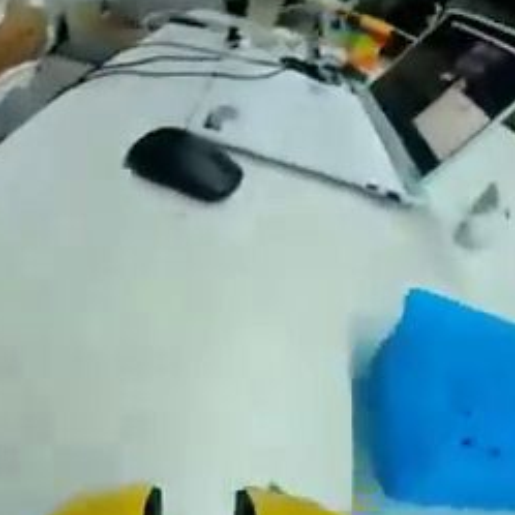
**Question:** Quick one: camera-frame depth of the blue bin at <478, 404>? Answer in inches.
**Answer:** Roughly 9.8 in

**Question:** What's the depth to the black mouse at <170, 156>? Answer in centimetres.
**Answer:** Roughly 34.5 cm

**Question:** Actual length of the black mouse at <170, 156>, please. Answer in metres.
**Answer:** Roughly 0.093 m

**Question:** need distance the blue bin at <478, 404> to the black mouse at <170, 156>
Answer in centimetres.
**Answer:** Roughly 30.2 cm

